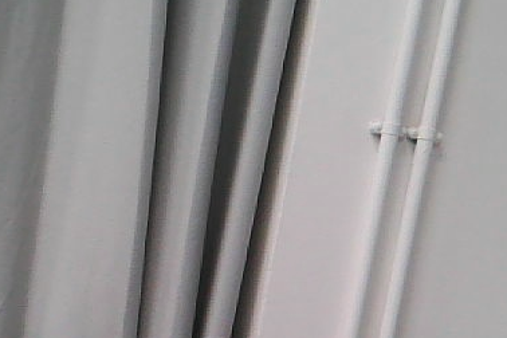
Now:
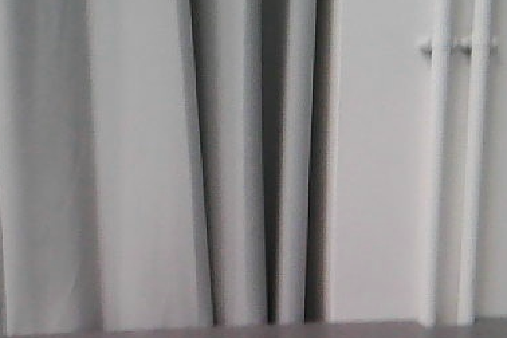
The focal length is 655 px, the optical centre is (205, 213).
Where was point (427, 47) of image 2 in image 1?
[377, 131]
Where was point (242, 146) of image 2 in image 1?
[190, 200]
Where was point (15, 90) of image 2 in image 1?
out of view
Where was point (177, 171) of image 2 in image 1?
[123, 214]
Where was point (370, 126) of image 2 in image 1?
[314, 202]
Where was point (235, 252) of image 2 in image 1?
[166, 302]
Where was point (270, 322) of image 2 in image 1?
out of view
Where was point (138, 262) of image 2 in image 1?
[69, 297]
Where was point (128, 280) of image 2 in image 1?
[54, 314]
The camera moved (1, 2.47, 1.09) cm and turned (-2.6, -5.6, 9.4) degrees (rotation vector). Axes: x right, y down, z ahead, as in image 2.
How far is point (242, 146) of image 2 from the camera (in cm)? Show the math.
Match in image 1: (190, 200)
Lens distortion: small
Without the rotation = (190, 200) rotated by (2.6, 5.6, -9.4) degrees = (249, 168)
Disparity in y = 168 - 146 = 22 px
Pixels from centre = 168 - 213 = -45 px
Depth = (focal length * move down - pixels from centre * move ahead) / disparity = (655 * 2.47 - (-45) * 1.09) / 22 = (1617.85 - (-49.05)) / 22 = 1666.9 / 22 = 75.8 cm
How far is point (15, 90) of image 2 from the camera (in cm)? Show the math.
Match in image 1: out of view, so can't triangulate
Depth by eye ~ 72.5 cm
